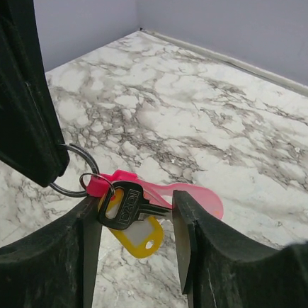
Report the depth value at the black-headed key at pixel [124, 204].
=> 0.135 m
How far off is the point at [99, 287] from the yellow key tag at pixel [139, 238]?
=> 0.226 m
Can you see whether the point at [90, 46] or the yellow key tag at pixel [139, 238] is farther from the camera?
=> the point at [90, 46]
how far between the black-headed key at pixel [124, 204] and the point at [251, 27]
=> 0.612 m
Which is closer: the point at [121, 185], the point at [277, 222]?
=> the point at [121, 185]
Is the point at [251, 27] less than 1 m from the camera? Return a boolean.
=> true
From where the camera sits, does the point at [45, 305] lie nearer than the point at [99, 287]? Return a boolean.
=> true
